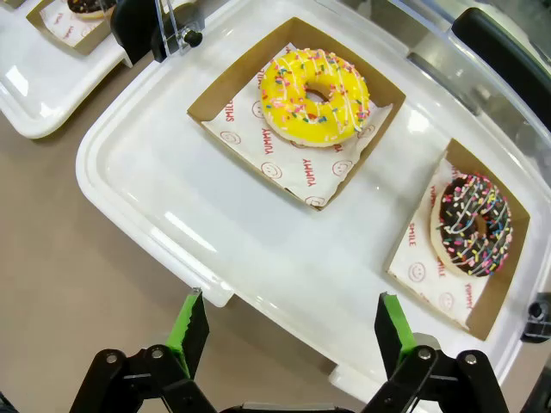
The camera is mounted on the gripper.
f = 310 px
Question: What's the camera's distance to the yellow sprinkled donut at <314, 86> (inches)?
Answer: 9.8 in, roughly.

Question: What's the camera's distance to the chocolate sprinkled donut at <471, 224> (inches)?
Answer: 8.9 in, roughly.

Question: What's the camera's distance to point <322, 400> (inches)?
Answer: 9.3 in, roughly.

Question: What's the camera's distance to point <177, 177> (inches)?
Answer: 9.7 in, roughly.

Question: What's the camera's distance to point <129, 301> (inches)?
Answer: 9.1 in, roughly.

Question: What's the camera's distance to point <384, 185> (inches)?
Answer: 10.5 in, roughly.

